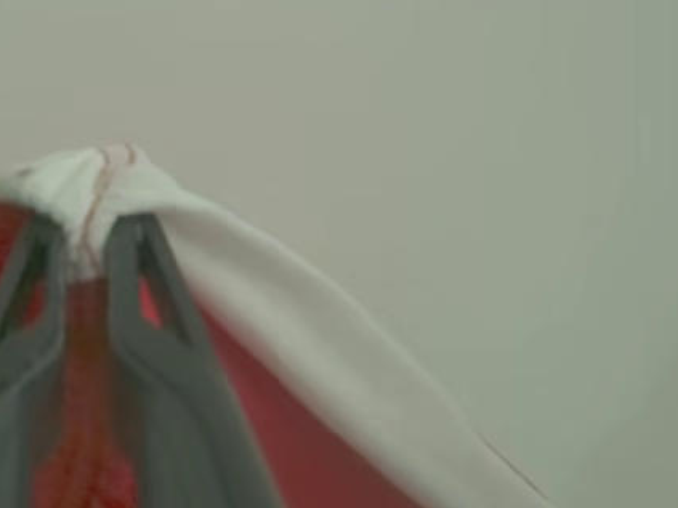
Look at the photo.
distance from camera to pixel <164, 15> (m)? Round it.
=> ~0.30 m
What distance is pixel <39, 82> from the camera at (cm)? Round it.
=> ~27 cm
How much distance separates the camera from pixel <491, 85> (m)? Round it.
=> ~0.44 m
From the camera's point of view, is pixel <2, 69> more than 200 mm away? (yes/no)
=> yes
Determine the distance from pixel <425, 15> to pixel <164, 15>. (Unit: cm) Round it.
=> ~14 cm
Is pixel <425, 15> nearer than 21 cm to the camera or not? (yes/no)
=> no
